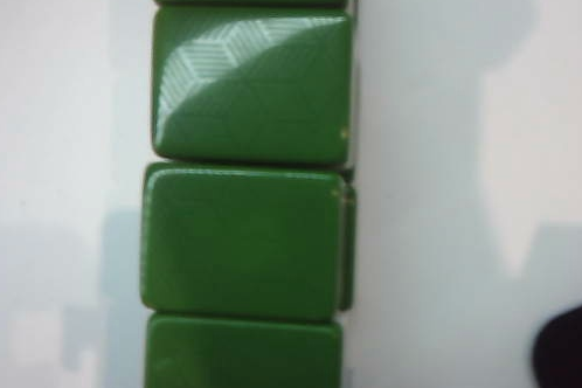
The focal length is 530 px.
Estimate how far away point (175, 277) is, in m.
0.115
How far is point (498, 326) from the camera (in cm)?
15.4
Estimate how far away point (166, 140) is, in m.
0.115
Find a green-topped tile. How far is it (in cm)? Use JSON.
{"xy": [253, 81], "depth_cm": 11.3}
